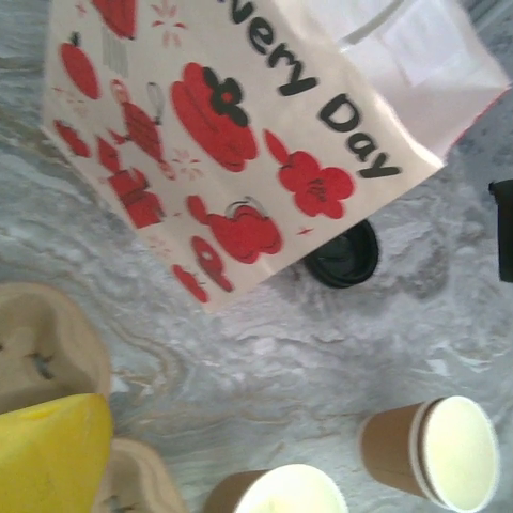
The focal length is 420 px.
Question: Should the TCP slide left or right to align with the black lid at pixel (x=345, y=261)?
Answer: Right.

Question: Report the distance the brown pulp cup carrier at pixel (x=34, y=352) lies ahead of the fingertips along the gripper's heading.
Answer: About 153mm.

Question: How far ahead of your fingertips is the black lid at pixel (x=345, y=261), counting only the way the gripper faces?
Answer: About 338mm.

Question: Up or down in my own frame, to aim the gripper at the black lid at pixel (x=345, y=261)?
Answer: Down.

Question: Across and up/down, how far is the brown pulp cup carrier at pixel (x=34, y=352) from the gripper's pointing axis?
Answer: 189mm left; 106mm down.

